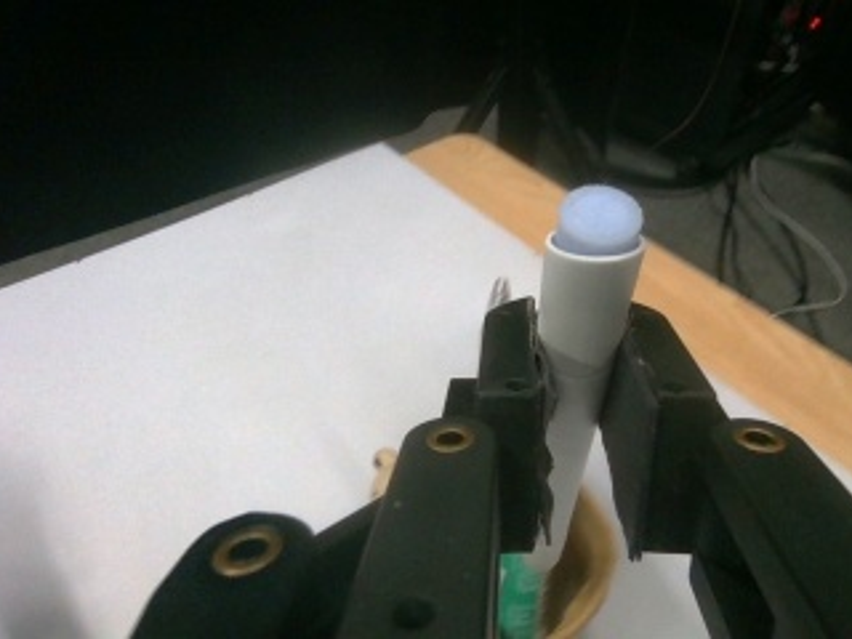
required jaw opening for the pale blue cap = 11 mm
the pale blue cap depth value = 80 mm
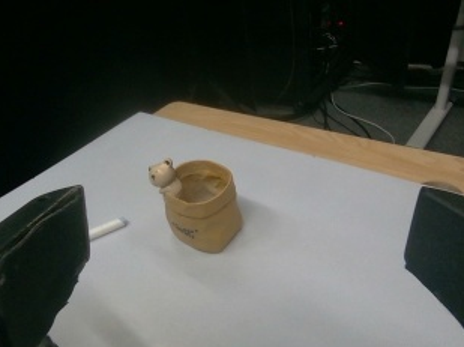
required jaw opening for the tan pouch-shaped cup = 75 mm
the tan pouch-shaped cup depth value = 317 mm
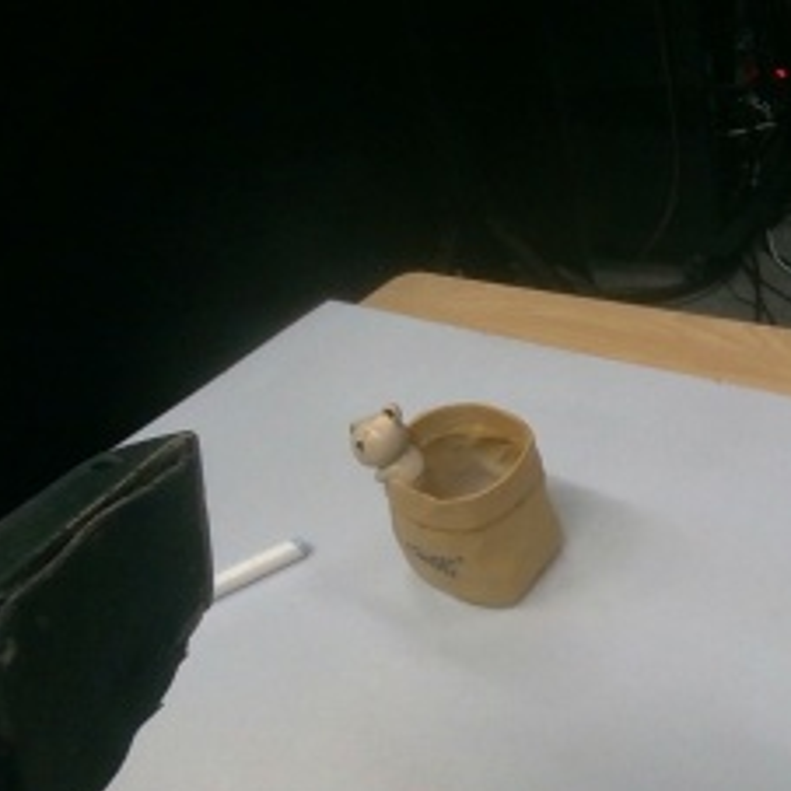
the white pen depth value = 435 mm
